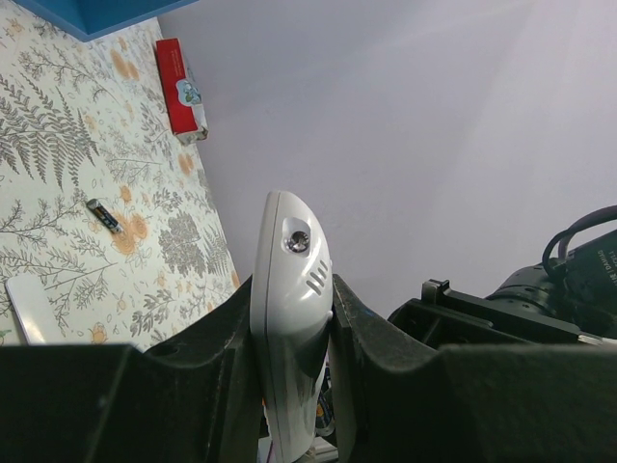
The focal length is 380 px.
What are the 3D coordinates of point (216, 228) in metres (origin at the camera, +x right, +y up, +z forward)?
(-0.161, 0.013, 0.722)

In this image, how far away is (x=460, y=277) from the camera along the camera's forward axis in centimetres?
78.0

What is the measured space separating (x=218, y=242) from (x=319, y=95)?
0.367m

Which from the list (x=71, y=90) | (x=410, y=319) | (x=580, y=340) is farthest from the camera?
(x=71, y=90)

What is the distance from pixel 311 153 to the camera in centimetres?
78.9

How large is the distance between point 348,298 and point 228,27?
2.728 feet

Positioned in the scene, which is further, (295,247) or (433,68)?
(433,68)

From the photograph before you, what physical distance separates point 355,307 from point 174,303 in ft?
1.302

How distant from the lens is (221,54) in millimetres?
792

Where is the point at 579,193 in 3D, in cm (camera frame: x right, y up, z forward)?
(55.9, 8.3, 74.9)

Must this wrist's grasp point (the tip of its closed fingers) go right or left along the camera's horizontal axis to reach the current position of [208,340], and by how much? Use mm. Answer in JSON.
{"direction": "left", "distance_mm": 18}

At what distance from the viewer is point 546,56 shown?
2.414 ft

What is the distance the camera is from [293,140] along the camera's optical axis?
2.592ft

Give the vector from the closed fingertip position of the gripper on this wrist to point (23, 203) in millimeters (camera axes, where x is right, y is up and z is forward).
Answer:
(-199, 41, 121)

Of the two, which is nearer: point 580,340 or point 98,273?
point 580,340

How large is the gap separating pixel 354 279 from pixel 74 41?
612 millimetres

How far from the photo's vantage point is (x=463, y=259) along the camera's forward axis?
30.61 inches

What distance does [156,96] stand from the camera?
0.607m

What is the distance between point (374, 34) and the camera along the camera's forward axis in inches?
30.03

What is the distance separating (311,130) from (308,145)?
30mm

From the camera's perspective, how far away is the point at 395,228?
784 millimetres

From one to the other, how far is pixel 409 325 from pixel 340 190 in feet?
1.922

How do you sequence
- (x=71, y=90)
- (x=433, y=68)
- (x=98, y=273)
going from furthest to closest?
(x=433, y=68) > (x=71, y=90) > (x=98, y=273)

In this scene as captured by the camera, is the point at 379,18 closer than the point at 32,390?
No

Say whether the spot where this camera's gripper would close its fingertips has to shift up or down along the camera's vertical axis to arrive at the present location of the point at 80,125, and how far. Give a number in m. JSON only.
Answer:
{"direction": "up", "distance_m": 0.126}

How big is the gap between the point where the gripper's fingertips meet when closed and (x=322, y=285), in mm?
47

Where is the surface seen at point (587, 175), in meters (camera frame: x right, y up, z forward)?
(0.572, 0.119, 0.745)
